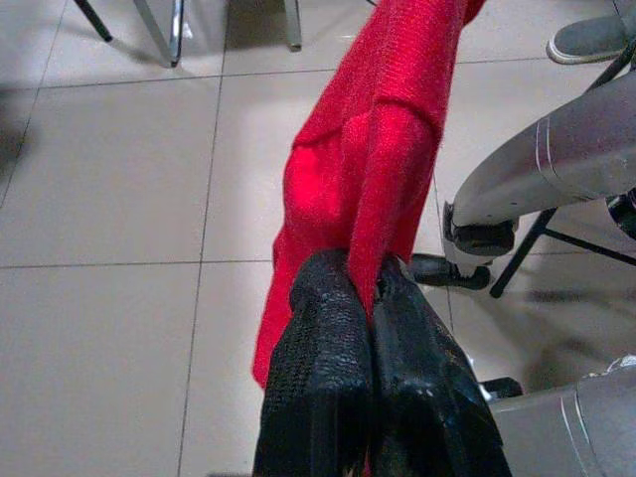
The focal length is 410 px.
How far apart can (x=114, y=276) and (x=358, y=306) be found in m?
0.993

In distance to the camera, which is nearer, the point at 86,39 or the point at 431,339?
the point at 431,339

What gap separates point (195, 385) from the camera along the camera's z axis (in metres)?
0.833

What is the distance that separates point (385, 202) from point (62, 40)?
1.510 meters

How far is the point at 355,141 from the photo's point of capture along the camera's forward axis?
0.274 ft

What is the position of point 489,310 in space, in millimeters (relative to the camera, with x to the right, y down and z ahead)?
(348, 143, 842)

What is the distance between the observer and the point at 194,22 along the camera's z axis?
3.916 ft

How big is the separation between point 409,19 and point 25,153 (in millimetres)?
1298

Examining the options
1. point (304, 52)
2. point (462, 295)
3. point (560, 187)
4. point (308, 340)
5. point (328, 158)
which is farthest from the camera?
point (304, 52)

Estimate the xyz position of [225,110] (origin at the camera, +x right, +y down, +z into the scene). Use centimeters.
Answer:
(-25.9, -34.8, 106.5)

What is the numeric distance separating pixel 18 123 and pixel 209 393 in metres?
0.927

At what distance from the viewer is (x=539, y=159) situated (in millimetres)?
400

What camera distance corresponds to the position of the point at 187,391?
0.830 metres

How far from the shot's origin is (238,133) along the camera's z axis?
1.036 metres

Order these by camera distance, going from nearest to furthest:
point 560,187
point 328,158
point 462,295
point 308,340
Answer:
point 308,340 < point 328,158 < point 560,187 < point 462,295

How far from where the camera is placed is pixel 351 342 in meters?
0.061

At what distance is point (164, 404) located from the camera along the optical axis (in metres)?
0.824

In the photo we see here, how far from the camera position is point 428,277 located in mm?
842

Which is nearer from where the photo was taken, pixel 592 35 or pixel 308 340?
pixel 308 340

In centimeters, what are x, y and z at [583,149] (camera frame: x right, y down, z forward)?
(23.3, -8.3, 35.8)

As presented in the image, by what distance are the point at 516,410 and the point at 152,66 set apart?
1.211 m

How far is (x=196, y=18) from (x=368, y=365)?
1.385 metres
